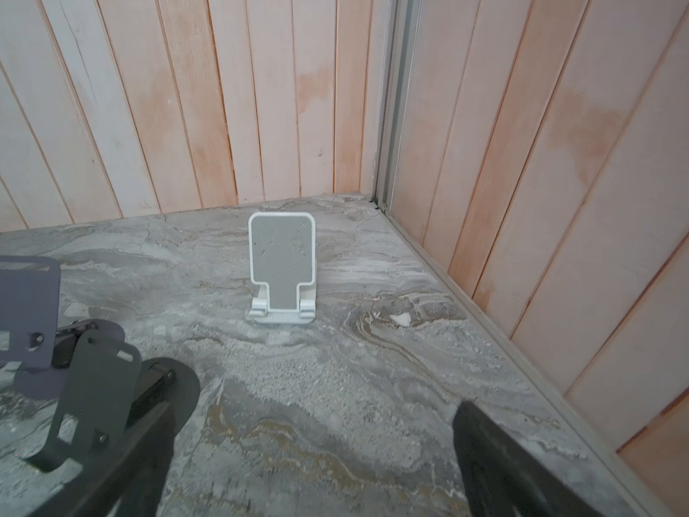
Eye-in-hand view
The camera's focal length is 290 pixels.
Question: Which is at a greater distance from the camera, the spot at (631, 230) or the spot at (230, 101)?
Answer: I'd go with the spot at (230, 101).

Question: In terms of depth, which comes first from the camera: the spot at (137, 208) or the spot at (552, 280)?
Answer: Should be the spot at (552, 280).

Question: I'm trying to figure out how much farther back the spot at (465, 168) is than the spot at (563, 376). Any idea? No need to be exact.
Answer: About 3 inches further away.

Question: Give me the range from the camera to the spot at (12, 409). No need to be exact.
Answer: 8 inches.

